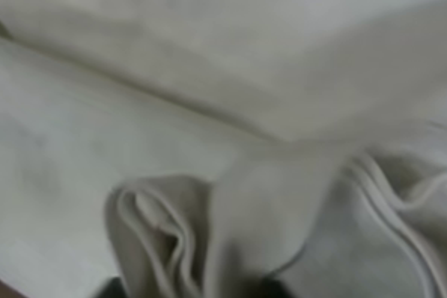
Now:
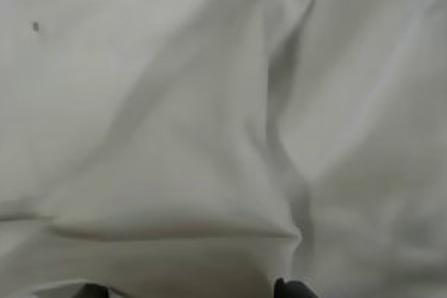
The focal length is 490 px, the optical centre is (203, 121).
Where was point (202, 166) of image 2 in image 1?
[444, 134]
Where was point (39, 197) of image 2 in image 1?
[265, 100]
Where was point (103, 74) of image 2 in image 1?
[382, 12]
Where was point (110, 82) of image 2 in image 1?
[386, 22]
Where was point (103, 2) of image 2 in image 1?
out of view
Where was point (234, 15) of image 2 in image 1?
out of view
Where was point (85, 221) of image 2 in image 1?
[302, 139]
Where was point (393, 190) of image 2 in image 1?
out of view
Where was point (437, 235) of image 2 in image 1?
out of view
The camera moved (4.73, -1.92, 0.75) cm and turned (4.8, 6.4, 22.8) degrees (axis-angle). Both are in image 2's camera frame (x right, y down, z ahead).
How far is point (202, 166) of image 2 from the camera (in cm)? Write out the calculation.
Match in image 1: (444, 134)
Lens distortion: small
Corrected for the turn = (444, 134) rotated by (-4.8, -6.4, -22.8) degrees = (375, 93)
Disparity in x = 375 - 202 = 173 px
Pixels from centre = 375 - 203 = 172 px
Depth = (focal length * move right - pixels from centre * move ahead) / disparity = (490 * 4.73 - 172 * 0.75) / 173 = (2317.7 - 129) / 173 = 2188.7 / 173 = 12.7 cm
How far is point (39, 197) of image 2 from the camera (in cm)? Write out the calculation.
Match in image 1: (265, 100)
Lens distortion: small
Corrected for the turn = (265, 100) rotated by (-4.8, -6.4, -22.8) degrees = (206, 129)
Disparity in x = 206 - 39 = 167 px
Pixels from centre = 206 - 203 = 3 px
Depth = (focal length * move right - pixels from centre * move ahead) / disparity = (490 * 4.73 - 3 * 0.75) / 167 = (2317.7 - 2.25) / 167 = 2315.45 / 167 = 13.9 cm
